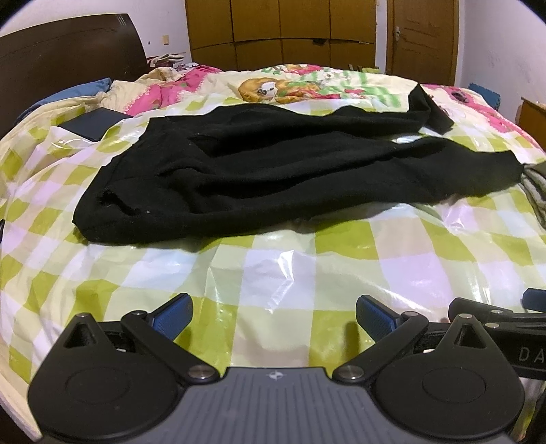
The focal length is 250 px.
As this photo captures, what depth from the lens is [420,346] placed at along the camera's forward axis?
3.26 inches

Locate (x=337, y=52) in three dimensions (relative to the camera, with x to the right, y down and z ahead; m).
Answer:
(0.552, -1.600, 1.736)

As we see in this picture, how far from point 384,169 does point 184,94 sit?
0.653 m

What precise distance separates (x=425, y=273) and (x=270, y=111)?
1.083 ft

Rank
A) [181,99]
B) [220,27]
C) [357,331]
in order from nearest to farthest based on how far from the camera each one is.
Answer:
[357,331] → [181,99] → [220,27]

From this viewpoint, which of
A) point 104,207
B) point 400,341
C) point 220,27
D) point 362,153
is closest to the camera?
point 400,341

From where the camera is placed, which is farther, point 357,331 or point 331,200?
point 331,200

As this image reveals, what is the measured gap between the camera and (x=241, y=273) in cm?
19.3

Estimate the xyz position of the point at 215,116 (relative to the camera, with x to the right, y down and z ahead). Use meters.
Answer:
(-0.114, -0.231, 0.444)

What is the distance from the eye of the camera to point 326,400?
0.048 m

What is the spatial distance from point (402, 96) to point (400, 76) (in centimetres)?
225.4

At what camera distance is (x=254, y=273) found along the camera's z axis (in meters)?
0.191

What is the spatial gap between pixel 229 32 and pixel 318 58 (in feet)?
2.691

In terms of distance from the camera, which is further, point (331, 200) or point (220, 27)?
point (220, 27)

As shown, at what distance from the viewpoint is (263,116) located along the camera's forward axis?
37.1 centimetres

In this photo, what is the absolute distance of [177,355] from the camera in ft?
0.219

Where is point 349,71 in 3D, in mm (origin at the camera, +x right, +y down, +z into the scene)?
(325, -710, 893)

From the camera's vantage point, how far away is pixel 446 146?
1.232ft

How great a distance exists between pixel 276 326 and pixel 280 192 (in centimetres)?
16.4

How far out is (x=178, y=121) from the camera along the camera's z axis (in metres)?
0.439

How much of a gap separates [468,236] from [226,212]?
26.2cm

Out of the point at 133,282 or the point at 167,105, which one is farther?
the point at 167,105

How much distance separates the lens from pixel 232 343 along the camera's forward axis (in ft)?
0.504
